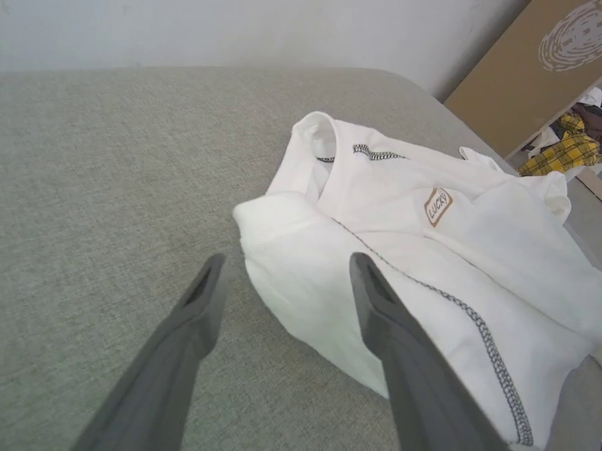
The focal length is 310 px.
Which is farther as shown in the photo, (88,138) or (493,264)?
(493,264)

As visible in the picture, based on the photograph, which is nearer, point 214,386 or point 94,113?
point 214,386

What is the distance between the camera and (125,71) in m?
0.24

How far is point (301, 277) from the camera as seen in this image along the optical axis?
14.3cm

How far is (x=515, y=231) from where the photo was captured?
0.829 feet

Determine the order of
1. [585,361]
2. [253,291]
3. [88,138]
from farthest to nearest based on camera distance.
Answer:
1. [585,361]
2. [88,138]
3. [253,291]

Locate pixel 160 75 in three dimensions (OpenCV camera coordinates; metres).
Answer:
(-0.120, -0.128, 0.257)

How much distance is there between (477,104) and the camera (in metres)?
0.78

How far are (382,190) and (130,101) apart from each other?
0.20 meters

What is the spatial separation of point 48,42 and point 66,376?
1.167 ft

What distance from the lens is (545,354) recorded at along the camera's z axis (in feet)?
0.56

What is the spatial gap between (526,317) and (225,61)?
0.45 meters

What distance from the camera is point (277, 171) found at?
22.2 centimetres

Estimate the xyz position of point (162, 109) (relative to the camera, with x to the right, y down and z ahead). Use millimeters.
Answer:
(-103, -87, 227)

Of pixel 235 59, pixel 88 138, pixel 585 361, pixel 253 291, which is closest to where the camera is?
pixel 253 291

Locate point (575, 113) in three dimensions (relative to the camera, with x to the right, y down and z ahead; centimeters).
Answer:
(89.1, -36.6, 95.2)

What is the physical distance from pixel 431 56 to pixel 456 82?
226 mm

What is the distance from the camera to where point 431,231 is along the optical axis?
8.98 inches

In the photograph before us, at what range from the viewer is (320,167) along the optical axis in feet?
0.77

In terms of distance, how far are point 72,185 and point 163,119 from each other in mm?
84

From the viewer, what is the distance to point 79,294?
0.13 metres

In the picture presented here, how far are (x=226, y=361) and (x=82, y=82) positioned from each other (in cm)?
22.0

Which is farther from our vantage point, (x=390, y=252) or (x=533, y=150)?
(x=533, y=150)
